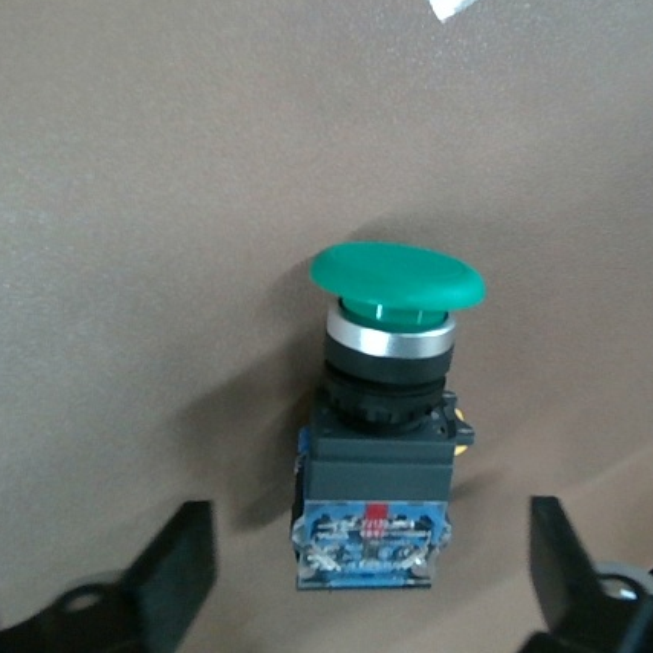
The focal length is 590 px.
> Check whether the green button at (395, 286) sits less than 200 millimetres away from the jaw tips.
yes
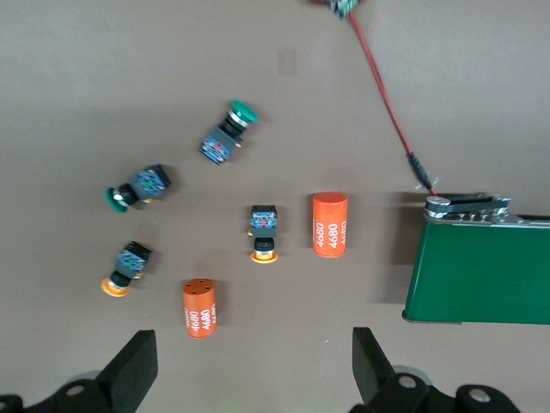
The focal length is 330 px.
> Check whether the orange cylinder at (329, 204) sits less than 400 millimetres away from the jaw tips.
yes
